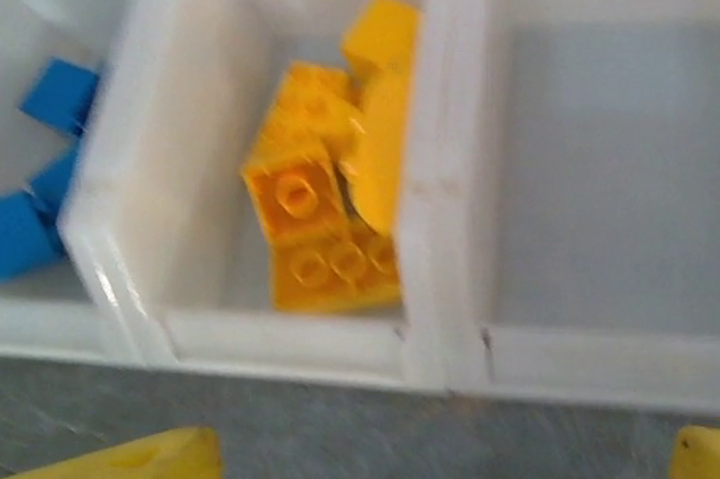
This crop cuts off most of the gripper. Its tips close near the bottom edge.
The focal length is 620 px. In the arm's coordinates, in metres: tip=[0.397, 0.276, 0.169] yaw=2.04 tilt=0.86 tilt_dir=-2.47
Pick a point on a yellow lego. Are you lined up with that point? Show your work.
Yellow lego: pixel (379, 40)
Going straight down, the gripper lands at: (539, 468)
Gap right in the image ≈ -0.055 m
Gap up in the image ≈ 0.171 m
Image right, in the arm's axes = (cos(yaw), sin(yaw)) = (cos(2.04), sin(2.04)) = (-0.452, 0.892)
Image up, in the arm's axes = (-sin(yaw), cos(yaw)) = (-0.892, -0.452)
Move = gap right * image right + gap up * image up = -0.055 * (-0.452, 0.892) + 0.171 * (-0.892, -0.452) = (-0.128, -0.126) m
New position = tip + move = (0.397, 0.276) + (-0.128, -0.126) = (0.269, 0.150) m
Distance to move = sqrt((-0.128)^2 + (-0.126)^2) = 0.180 m
Lined up (within 0.02 m)? 0.180 >= 0.02, so no
